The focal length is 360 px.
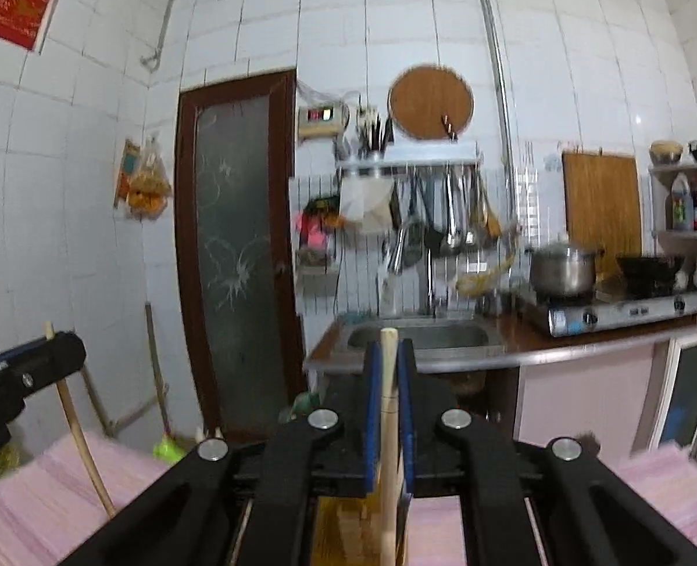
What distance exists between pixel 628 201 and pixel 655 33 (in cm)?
115.9

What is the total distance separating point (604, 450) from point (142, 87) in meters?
2.729

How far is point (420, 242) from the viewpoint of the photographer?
1330 mm

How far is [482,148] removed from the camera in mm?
1362

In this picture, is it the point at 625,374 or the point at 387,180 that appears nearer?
the point at 625,374

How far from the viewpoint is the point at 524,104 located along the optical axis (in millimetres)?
1302

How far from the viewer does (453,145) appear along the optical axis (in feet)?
4.420

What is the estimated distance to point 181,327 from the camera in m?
1.710

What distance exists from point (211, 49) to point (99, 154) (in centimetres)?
78.0

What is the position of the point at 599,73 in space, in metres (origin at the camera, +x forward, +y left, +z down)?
(1.207, -1.213, -1.022)

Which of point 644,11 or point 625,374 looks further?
point 644,11

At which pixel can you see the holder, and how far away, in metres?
(354, 525), 0.270 metres

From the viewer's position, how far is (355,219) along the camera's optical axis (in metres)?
1.313

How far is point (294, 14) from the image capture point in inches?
54.75

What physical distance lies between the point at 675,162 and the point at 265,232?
6.541 feet

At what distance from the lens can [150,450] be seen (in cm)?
155.4

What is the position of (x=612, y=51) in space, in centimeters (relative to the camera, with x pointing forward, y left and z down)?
(116.7, -133.5, -118.0)

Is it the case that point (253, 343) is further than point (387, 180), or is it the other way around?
point (253, 343)
